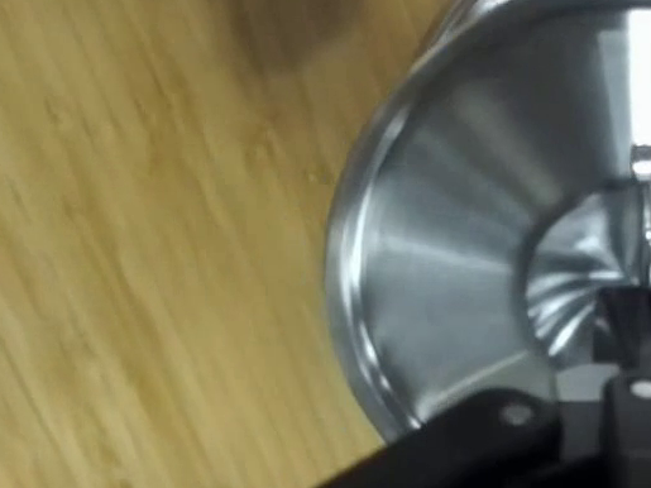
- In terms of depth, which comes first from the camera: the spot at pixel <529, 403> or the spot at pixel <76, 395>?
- The spot at pixel <529, 403> sits closer.
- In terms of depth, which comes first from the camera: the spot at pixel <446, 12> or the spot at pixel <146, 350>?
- The spot at pixel <446, 12> sits closer.
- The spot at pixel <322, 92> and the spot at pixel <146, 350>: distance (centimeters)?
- 10.1 centimeters
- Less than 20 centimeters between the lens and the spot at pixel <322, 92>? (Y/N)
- N
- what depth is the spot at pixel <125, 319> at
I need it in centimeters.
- Somewhere near 30.9 centimeters.
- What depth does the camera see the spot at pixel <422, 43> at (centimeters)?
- Approximately 27.6 centimeters.
